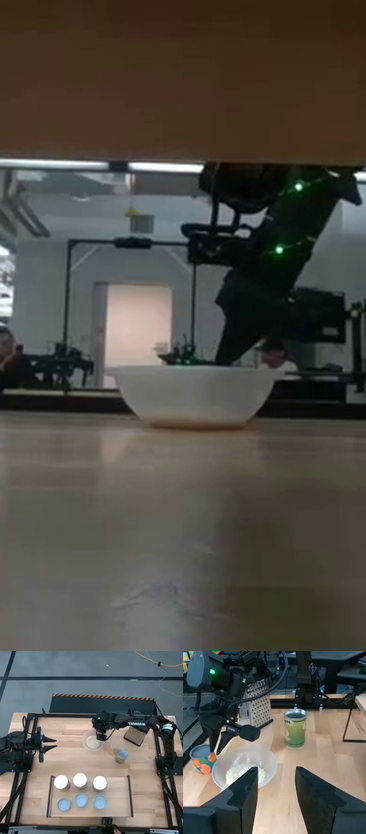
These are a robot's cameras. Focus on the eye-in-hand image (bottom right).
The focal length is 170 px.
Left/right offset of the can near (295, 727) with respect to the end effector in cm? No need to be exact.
It comes to 9 centimetres to the right.
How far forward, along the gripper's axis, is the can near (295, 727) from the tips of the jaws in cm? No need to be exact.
Approx. 36 centimetres.
